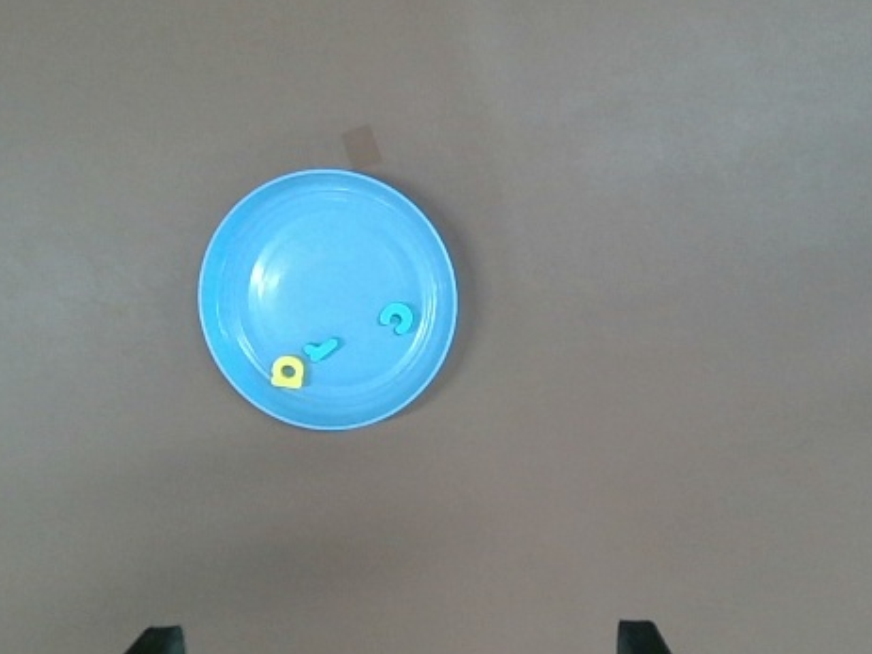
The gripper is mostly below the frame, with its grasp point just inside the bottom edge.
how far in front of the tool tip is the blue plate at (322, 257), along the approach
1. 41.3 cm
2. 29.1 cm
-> 1
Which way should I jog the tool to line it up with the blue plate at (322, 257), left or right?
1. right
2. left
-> 2
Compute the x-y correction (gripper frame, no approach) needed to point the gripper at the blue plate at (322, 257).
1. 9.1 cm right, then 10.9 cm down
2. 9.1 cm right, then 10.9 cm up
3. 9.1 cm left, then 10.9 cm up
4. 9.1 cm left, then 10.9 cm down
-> 3
